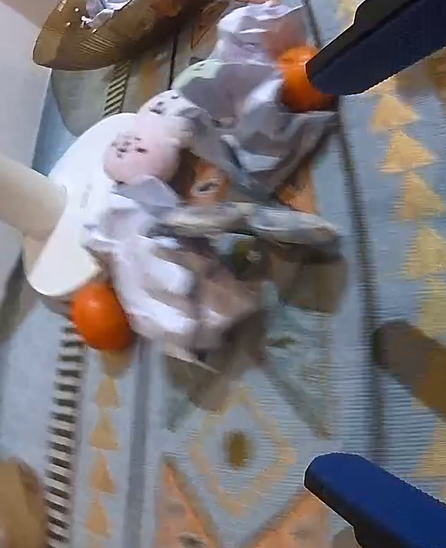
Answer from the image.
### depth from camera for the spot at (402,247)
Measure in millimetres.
Approximately 172 millimetres

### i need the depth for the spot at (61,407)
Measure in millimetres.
Approximately 266 millimetres

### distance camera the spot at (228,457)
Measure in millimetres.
Approximately 184 millimetres

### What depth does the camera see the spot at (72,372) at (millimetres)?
Approximately 271 millimetres

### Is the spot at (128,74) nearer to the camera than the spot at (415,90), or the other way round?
The spot at (415,90)

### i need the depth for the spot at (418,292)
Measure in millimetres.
Approximately 161 millimetres

